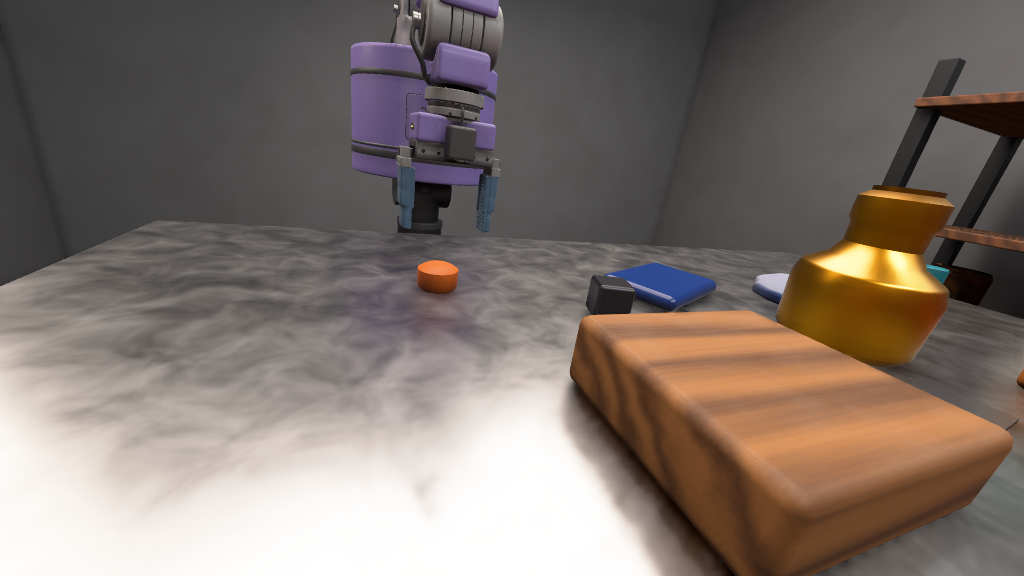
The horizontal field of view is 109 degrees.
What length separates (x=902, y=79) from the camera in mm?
2005

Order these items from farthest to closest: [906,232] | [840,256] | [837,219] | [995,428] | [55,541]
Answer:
[837,219] → [840,256] → [906,232] → [995,428] → [55,541]

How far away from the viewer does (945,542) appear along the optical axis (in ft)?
0.765

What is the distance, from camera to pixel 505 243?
2.728 feet

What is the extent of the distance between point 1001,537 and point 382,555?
39.1cm

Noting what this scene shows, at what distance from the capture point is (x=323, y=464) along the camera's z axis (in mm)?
226

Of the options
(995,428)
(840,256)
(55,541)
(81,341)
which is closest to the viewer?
(55,541)

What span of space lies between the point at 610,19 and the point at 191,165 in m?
3.073

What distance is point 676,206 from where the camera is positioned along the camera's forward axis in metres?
3.468

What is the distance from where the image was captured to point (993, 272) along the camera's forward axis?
1.714 m

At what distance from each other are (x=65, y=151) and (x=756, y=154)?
4394 millimetres

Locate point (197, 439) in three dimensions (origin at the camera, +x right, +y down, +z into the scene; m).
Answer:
(-0.196, 0.094, 0.230)

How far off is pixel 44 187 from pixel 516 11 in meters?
3.043

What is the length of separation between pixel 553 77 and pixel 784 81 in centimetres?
160.9

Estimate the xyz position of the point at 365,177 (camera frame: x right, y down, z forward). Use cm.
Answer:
(-104.9, -79.1, 264.6)

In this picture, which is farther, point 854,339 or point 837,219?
point 837,219

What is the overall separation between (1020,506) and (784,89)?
3158 mm

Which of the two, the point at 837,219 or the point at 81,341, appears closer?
the point at 81,341

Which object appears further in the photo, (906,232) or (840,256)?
(840,256)

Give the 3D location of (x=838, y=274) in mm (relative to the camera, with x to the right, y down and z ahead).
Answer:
(416, -17, 471)

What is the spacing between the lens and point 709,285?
0.646 metres

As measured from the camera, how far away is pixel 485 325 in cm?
43.3

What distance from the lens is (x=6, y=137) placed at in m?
1.868
